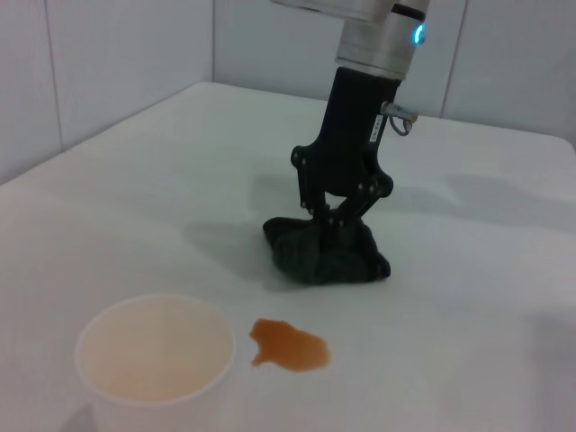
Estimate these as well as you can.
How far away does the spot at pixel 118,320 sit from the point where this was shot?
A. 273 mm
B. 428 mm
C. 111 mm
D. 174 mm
A. 273 mm

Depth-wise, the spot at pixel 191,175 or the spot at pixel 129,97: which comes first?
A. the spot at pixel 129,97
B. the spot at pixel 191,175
B. the spot at pixel 191,175

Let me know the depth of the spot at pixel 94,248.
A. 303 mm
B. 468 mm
B. 468 mm

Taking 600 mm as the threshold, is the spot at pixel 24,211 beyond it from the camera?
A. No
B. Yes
A. No

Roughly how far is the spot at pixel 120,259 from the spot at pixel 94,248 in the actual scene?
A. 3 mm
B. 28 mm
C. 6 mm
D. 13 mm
B. 28 mm

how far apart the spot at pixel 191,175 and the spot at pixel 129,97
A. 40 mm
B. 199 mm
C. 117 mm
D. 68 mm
B. 199 mm

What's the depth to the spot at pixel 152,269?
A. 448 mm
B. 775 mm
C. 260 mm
A. 448 mm

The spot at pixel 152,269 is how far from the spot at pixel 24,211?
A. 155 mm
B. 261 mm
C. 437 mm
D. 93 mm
A. 155 mm

